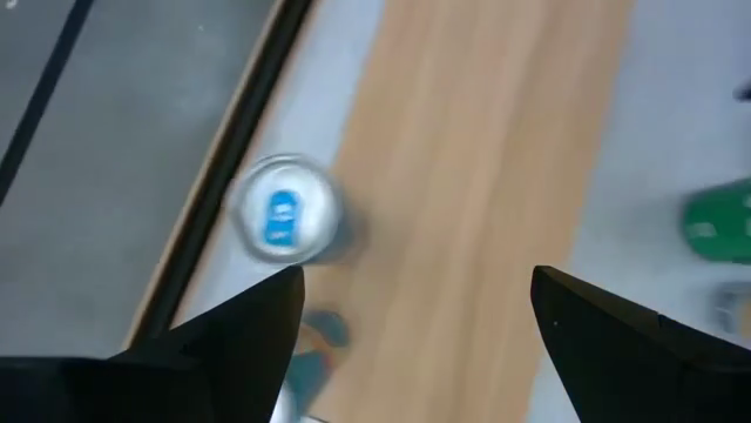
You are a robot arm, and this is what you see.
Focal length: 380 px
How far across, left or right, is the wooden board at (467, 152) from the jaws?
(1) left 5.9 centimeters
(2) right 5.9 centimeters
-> (2) right 5.9 centimeters
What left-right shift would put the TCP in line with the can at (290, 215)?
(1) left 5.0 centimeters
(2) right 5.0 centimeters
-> (1) left 5.0 centimeters
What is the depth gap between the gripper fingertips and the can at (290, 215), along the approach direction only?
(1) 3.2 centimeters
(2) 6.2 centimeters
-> (2) 6.2 centimeters
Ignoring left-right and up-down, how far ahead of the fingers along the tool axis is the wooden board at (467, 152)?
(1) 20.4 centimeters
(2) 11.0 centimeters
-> (1) 20.4 centimeters
